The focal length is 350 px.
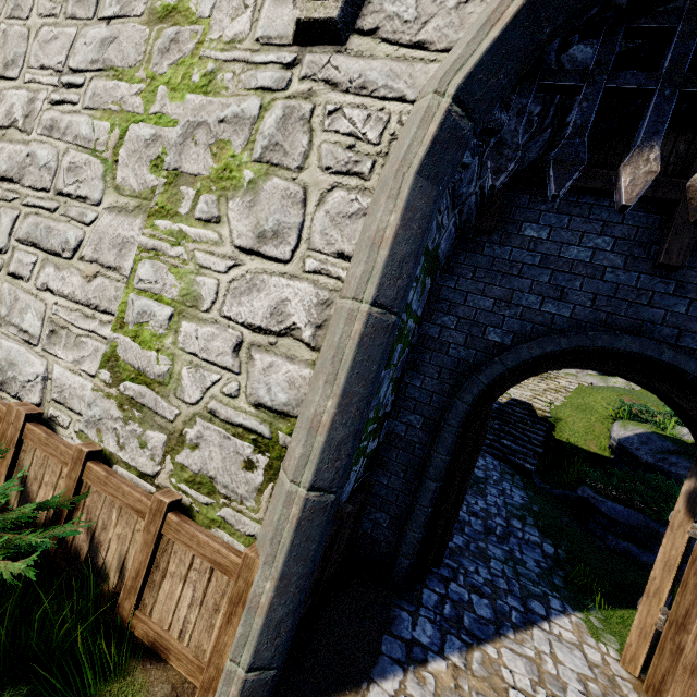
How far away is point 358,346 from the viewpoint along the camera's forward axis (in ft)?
7.83

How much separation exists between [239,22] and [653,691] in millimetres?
8443

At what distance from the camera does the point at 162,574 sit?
2842 millimetres

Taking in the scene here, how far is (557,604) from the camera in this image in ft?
17.8

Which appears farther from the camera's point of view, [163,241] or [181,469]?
[163,241]

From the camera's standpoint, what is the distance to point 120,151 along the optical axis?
145 inches

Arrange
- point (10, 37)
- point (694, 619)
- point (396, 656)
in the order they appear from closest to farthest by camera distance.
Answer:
point (396, 656) < point (694, 619) < point (10, 37)

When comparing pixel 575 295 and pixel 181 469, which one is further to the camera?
pixel 575 295

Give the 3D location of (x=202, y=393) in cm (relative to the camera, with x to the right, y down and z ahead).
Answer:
(-128, 39, 304)

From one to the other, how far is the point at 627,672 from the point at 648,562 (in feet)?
14.5

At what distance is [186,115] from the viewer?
3385 millimetres

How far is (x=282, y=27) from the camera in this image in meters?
3.11

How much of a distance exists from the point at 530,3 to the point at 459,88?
2.15 ft

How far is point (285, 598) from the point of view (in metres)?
2.46

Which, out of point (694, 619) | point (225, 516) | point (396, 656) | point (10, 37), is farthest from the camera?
point (10, 37)

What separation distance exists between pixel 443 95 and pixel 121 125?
3428 millimetres

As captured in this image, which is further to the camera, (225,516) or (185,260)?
(185,260)

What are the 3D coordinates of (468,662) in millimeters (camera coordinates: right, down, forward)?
(1288, 3363, 3730)

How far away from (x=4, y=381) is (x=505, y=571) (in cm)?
767

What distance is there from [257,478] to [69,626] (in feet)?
5.27

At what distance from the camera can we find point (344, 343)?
2414 millimetres

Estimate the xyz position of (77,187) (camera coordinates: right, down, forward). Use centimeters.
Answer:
(-299, -178, 386)

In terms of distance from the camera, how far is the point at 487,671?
370cm
